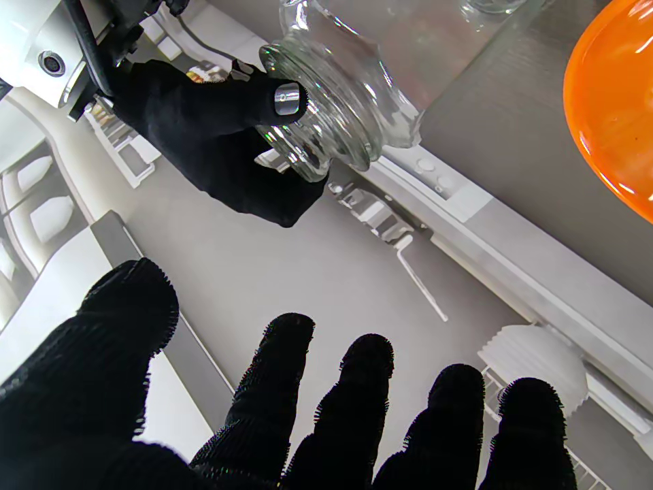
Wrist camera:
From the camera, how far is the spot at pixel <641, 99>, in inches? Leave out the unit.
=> 7.9
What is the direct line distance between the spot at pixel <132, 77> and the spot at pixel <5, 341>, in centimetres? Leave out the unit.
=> 67.3
